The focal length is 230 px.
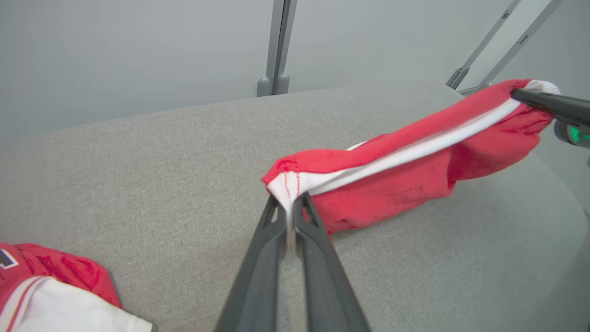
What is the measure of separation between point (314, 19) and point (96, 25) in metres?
0.501

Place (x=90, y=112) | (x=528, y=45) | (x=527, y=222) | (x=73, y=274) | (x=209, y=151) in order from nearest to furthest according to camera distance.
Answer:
(x=73, y=274) < (x=209, y=151) < (x=527, y=222) < (x=90, y=112) < (x=528, y=45)

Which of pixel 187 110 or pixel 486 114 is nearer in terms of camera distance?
pixel 486 114

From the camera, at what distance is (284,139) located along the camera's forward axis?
350 millimetres

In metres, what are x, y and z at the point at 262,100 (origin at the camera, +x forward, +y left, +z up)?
(0.428, 0.062, 0.145)

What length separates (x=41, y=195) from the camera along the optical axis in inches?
9.39

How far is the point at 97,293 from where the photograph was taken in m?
0.179

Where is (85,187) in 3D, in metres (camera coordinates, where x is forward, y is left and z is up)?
(0.252, 0.240, -0.012)

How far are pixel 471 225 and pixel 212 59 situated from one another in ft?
2.103

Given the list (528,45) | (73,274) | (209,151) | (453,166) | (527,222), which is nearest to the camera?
(73,274)

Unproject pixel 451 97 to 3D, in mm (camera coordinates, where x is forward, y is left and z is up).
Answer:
(578, -409, 207)

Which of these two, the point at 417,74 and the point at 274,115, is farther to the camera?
the point at 417,74

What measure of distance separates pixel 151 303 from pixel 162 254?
4.4cm

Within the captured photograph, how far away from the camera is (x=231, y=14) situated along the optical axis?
19.94 inches

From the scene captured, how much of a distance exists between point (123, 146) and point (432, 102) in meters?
0.620

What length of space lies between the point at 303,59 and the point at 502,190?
60.6 centimetres

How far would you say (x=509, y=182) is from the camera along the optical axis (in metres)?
0.401

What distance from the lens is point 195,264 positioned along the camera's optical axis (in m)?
0.221

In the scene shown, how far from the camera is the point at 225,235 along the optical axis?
0.798 ft

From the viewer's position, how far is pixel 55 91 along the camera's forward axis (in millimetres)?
452

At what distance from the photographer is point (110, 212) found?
0.237 metres

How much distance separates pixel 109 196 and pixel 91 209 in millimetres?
22
